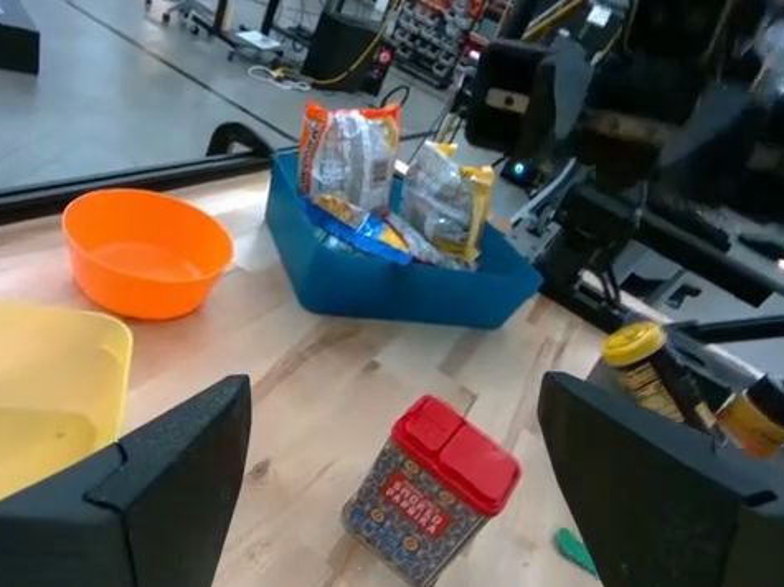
Say whether I should move up or down, in my camera's view, to point at the red flip lid at 456,452. Answer in a sentence.
Move the hand down.
Is the red flip lid at 456,452 located on the left relative to the gripper in this image? True or false?
false
Left or right of the gripper: the blue bin at 350,286? Answer in a sentence.
For the blue bin at 350,286, it's left.
Along the direction of approach, how far does the blue bin at 350,286 lie ahead of the tips? (Unit: cm) Tell me briefly.
33.3 cm ahead.
please estimate depth for the red flip lid at 456,452
(Unit: cm) Tell me briefly.
26.9 cm from the camera.
